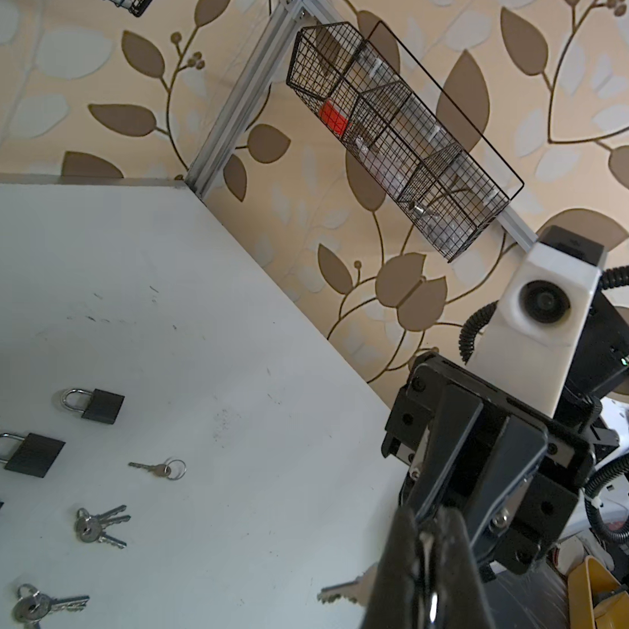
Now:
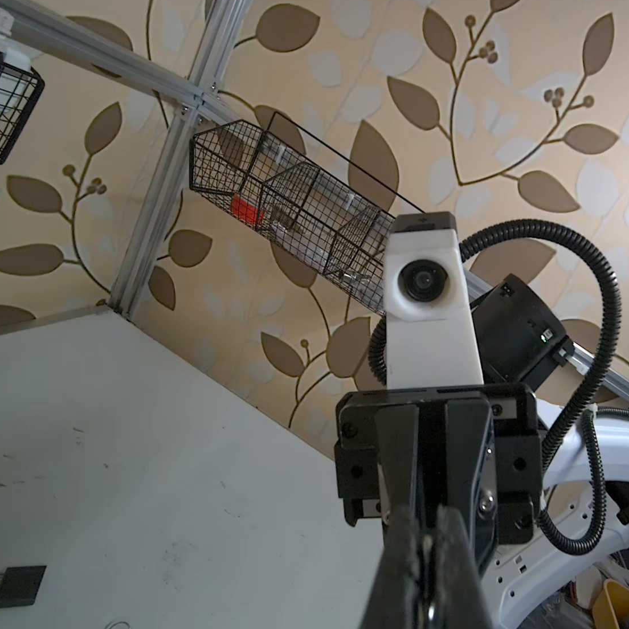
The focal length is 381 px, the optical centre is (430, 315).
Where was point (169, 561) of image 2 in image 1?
[219, 423]
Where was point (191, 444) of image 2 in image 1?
[245, 329]
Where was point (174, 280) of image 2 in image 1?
[248, 172]
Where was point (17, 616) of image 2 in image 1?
[101, 430]
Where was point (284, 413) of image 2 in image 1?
[326, 324]
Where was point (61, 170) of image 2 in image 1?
[170, 35]
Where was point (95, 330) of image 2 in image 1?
[172, 202]
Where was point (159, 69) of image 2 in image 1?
out of view
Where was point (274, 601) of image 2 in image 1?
[300, 482]
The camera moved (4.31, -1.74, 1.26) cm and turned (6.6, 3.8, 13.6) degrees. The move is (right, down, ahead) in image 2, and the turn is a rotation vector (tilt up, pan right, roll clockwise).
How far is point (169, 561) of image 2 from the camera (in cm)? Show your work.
Match in image 1: (219, 423)
Lens distortion: small, but non-square pixels can throw off triangulation
Depth ≈ 44.3 cm
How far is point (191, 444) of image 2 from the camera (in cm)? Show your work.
Match in image 1: (245, 329)
Lens distortion: small, but non-square pixels can throw off triangulation
Depth ≈ 58.6 cm
